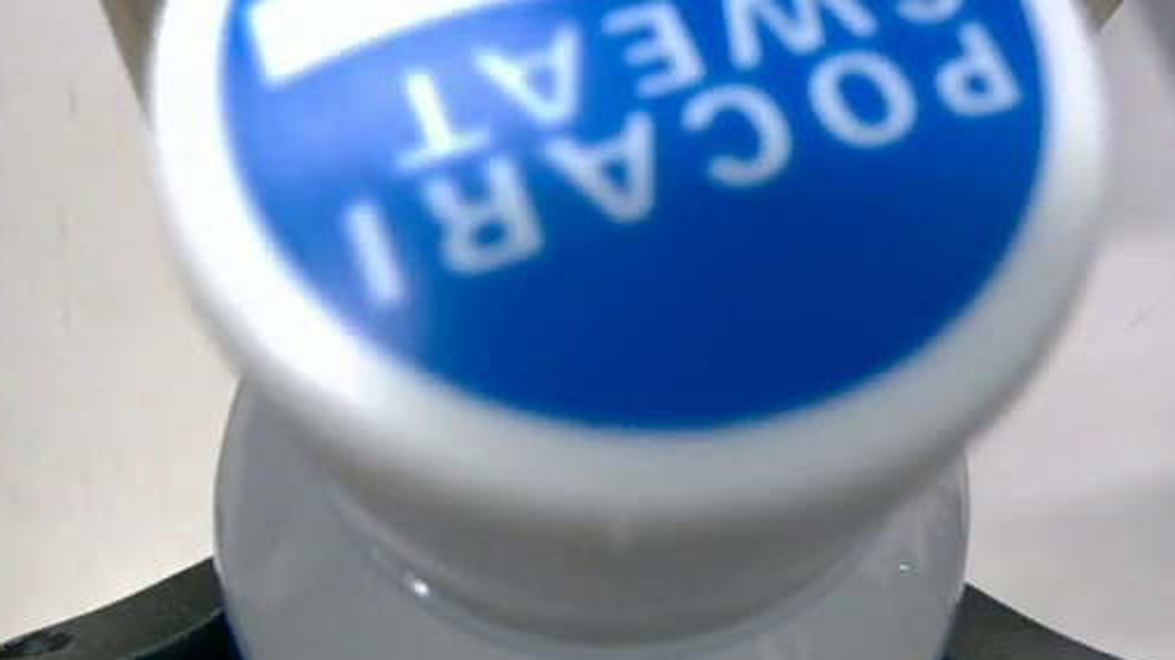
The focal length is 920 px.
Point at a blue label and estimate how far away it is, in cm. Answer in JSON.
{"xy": [635, 122], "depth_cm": 5.5}
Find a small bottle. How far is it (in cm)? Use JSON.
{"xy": [630, 169], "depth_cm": 5.4}
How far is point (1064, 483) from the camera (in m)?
0.564
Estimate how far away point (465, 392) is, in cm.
5.0
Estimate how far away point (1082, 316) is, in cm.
62.3
